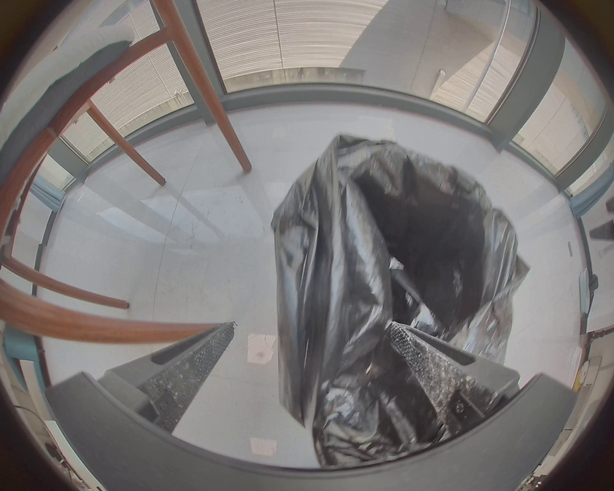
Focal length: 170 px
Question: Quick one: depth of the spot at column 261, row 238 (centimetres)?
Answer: About 39.1 centimetres

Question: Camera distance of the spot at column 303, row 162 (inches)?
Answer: About 18.5 inches

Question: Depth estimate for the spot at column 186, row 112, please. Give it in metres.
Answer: About 0.550 metres

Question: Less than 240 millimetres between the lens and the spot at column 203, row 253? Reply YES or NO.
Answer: NO

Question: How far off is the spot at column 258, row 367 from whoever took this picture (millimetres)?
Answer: About 301 millimetres

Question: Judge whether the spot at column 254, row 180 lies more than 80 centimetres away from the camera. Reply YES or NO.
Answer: NO

